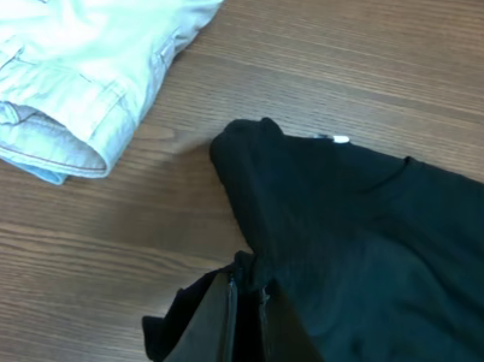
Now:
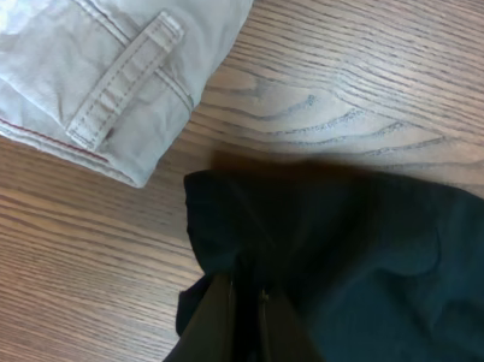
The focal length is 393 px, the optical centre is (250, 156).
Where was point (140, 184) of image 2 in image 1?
[108, 166]
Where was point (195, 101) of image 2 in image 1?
[136, 124]
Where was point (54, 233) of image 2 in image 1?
[36, 252]
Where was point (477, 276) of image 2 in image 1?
[335, 242]
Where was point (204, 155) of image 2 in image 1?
[142, 182]
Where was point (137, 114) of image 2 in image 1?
[107, 125]
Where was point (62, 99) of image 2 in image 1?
[70, 117]
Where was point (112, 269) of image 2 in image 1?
[80, 275]
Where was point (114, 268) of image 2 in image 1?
[82, 273]
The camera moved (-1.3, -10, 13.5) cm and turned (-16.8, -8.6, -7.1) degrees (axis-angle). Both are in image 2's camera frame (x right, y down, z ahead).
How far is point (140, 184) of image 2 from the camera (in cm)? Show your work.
Match in image 1: (108, 166)
Lens distortion: small
With the camera's turn undone = (108, 166) rotated by (16.8, 8.6, 7.1) degrees = (175, 36)
Parallax in y = 36 - 184 = -148 px
Pixels from centre = 36 - 156 = -120 px
Depth = (focal length · move down - pixels from centre · move ahead) / parallax = (393 · (-10) - (-120) · 13.5) / (-148) = (-3930 - (-1620)) / (-148) = -2310 / (-148) = 15.6 cm
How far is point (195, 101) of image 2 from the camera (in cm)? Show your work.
Match in image 1: (136, 124)
Lens distortion: small
With the camera's turn undone = (136, 124) rotated by (16.8, 8.6, 7.1) degrees = (204, -7)
Parallax in y = -7 - 101 = -108 px
Pixels from centre = -7 - 156 = -163 px
Depth = (focal length · move down - pixels from centre · move ahead) / parallax = (393 · (-10) - (-163) · 13.5) / (-108) = (-3930 - (-2200.5)) / (-108) = -1729.5 / (-108) = 16.0 cm
